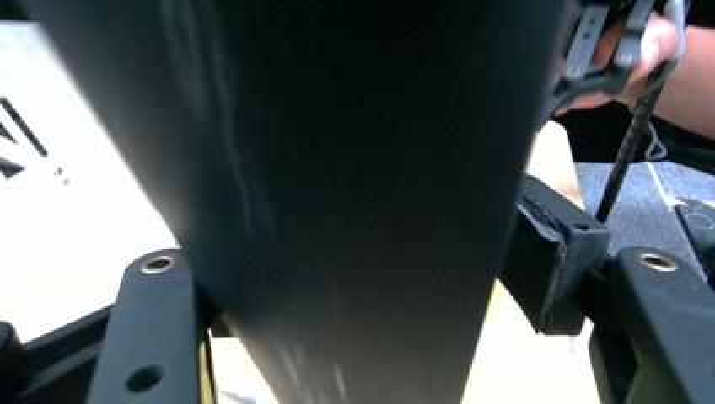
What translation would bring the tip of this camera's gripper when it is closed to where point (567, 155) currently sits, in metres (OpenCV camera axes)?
(0.226, -0.058, 0.293)

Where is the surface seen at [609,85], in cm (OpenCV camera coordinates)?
(12.4, -5.7, 17.6)

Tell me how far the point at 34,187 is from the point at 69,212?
0.080 m

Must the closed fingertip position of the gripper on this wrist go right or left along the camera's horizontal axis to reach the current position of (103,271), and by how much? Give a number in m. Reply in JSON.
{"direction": "left", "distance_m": 0.221}

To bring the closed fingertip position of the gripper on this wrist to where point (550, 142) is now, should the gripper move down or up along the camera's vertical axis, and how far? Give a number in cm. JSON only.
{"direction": "up", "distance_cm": 7.6}

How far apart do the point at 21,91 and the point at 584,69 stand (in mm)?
404

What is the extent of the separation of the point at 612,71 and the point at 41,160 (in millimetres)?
440

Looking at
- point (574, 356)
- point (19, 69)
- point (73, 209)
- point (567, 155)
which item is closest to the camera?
point (574, 356)

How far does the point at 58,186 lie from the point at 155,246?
13.1 centimetres

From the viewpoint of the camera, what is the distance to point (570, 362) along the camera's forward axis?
9.23 inches

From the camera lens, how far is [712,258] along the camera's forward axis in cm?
108.7

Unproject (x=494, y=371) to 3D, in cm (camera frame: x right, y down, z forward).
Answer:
(8.9, 10.8, 23.1)

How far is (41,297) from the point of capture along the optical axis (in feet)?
0.940

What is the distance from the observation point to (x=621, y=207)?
127.9cm

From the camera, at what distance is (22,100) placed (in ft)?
0.989

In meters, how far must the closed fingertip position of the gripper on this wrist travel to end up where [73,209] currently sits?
0.387

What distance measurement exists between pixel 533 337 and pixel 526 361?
0.020 meters

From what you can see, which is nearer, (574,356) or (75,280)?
(574,356)

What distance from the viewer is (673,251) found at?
112.5 cm

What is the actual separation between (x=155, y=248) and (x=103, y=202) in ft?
0.338

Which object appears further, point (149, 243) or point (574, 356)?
point (149, 243)

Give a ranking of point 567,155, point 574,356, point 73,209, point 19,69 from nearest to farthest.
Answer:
1. point 574,356
2. point 19,69
3. point 73,209
4. point 567,155

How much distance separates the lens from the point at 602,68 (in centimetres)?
17.7

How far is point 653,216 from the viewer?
1.247 meters

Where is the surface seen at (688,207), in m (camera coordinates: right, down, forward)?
(1.159, 0.023, 1.259)

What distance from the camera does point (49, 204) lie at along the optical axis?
0.373m

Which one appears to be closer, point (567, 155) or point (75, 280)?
point (75, 280)
